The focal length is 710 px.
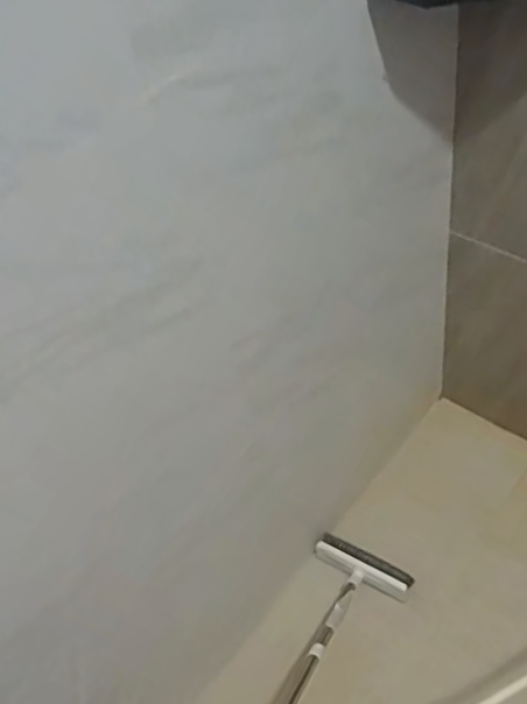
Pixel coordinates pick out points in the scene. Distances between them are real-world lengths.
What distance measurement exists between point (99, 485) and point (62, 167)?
40.1 cm

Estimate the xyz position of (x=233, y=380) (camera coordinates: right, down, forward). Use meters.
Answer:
(-0.041, 0.047, 1.086)

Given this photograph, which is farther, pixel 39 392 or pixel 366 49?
pixel 366 49

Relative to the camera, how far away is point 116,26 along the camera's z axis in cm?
70.2

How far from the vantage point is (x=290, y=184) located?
0.980m

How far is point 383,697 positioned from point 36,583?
765mm

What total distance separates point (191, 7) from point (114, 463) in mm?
525

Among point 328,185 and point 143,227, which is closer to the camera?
point 143,227

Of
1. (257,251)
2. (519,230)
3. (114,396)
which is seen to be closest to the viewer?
(114,396)

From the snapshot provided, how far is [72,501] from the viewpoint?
903mm

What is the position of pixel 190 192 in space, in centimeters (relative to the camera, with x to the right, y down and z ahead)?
(-7.8, -17.4, 85.0)

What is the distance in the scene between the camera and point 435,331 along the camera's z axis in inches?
60.06

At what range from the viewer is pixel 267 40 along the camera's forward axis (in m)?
0.840

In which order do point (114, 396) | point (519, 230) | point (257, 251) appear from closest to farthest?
1. point (114, 396)
2. point (257, 251)
3. point (519, 230)

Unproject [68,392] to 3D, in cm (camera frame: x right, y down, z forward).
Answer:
(-21.5, 5.0, 83.1)

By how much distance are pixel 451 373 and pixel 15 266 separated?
1.119 meters

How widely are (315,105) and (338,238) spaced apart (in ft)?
0.743

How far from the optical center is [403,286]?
137.4 cm

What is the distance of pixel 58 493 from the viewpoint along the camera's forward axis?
87.7cm

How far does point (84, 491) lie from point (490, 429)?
1.159 m

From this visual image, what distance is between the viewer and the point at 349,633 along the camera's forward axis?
1.416 m

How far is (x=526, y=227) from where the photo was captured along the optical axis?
4.148ft
